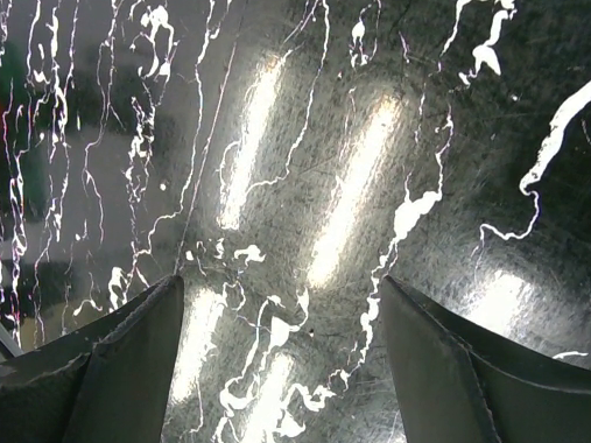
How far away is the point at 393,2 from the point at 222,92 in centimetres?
10.6

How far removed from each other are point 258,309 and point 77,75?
22.0 cm

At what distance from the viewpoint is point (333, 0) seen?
209 mm

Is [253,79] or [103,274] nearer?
[253,79]

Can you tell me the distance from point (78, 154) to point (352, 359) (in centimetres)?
26.1

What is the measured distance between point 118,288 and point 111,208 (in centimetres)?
6.5

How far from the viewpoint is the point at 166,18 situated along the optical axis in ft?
0.888

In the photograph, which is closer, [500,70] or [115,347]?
[115,347]

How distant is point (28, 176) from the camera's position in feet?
1.333

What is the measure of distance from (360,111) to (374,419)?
0.159 meters

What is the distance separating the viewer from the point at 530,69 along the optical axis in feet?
0.559

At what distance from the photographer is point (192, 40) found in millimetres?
262

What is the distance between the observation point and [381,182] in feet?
0.699

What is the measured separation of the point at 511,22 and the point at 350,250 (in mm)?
118

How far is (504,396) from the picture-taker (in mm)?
67

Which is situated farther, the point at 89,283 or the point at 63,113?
the point at 89,283

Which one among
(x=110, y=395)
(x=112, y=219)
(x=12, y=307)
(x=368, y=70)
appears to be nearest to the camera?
(x=110, y=395)

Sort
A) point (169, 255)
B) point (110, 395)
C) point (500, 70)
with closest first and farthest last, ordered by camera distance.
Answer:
point (110, 395) → point (500, 70) → point (169, 255)

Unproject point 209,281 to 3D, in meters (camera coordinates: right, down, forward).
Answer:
(-0.056, 0.039, 0.293)

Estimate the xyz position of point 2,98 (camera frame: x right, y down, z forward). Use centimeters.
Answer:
(-26.5, -11.1, 40.5)

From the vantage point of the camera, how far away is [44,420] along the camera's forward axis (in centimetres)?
6.3

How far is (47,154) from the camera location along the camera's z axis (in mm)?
379

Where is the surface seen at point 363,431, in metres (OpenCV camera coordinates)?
(0.037, 0.114, 0.246)
